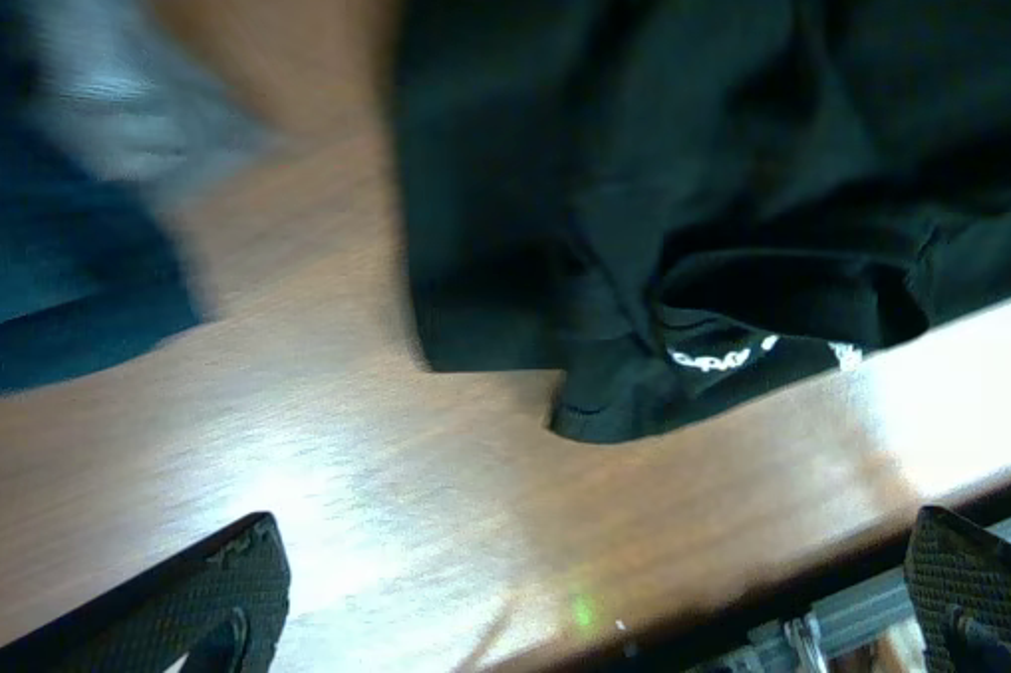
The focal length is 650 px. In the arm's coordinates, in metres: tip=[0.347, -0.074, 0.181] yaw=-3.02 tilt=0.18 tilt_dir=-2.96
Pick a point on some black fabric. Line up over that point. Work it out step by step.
Black fabric: pixel (743, 149)
Where the gripper would land: (520, 208)
Gap right in the picture: about 0.078 m
Gap up in the picture: about 0.027 m
Picture right, in the arm's axes = (cos(yaw), sin(yaw)) = (cos(-3.02), sin(-3.02)) = (-0.993, -0.121)
Picture up, in the arm's axes = (-sin(yaw), cos(yaw)) = (0.121, -0.993)
Move = gap right * picture right + gap up * picture up = 0.078 * (-0.993, -0.121) + 0.027 * (0.121, -0.993) = (-0.074, -0.036) m
Goal = tip + move = (0.347, -0.074) + (-0.074, -0.036) = (0.273, -0.110) m
Length of the move = sqrt((-0.074)^2 + (-0.036)^2) = 0.082 m
Lined up to begin with (within 0.02 m)? 0.082 >= 0.02, so no
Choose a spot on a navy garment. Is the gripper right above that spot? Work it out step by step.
Navy garment: pixel (76, 296)
Where the gripper would land: (520, 208)
Gap right in the picture: about -0.121 m
Gap up in the picture: about 0.003 m
Picture right, in the arm's axes = (cos(yaw), sin(yaw)) = (cos(-3.02), sin(-3.02)) = (-0.993, -0.121)
Picture up, in the arm's axes = (-sin(yaw), cos(yaw)) = (0.121, -0.993)
Move = gap right * picture right + gap up * picture up = -0.121 * (-0.993, -0.121) + 0.003 * (0.121, -0.993) = (0.121, 0.012) m
Goal = tip + move = (0.347, -0.074) + (0.121, 0.012) = (0.468, -0.062) m
Length of the move = sqrt(0.121^2 + 0.012^2) = 0.122 m
Lined up (within 0.02 m)? 0.122 >= 0.02, so no
